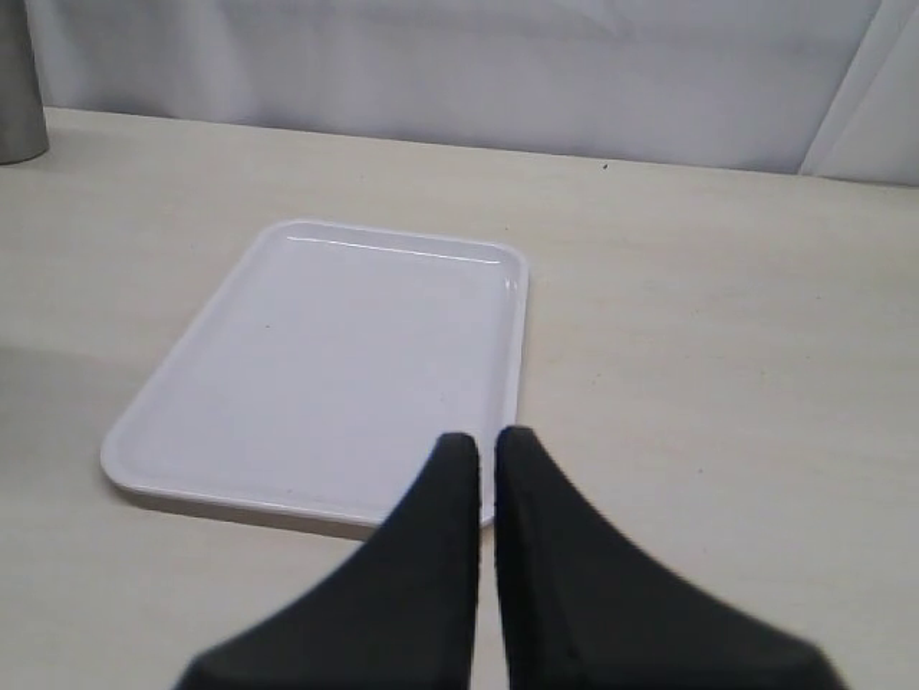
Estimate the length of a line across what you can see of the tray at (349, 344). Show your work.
Physical span ~ 19.9 cm
Opposite edges: (172, 350), (516, 396)
Span in pixels = sqrt((516 - 172)**2 + (396 - 350)**2) = 347 px
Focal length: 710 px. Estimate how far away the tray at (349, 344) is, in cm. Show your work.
Distance from the camera = focal length * physical span / span in pixels = 710 * 19.9 / 347 = 40.7 cm
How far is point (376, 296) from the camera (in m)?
0.49
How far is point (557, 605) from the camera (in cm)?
6.5
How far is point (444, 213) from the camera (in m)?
0.60
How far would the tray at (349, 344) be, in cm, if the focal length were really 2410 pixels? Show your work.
Distance from the camera = focal length * physical span / span in pixels = 2410 * 19.9 / 347 = 138.2 cm
